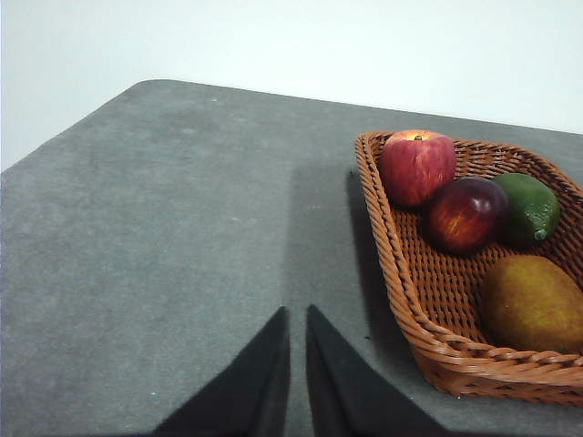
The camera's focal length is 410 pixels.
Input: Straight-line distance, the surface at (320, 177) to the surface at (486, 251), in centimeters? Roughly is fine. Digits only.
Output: 19
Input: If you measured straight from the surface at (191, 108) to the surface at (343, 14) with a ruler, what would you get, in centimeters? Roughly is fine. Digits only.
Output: 27
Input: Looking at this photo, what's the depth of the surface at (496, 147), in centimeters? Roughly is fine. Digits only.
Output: 44
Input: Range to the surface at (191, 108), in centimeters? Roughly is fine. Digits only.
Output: 60
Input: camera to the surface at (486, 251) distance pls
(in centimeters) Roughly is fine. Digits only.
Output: 36
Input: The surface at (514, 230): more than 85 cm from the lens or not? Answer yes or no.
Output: no
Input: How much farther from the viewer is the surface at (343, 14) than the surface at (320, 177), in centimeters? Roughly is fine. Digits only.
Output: 17
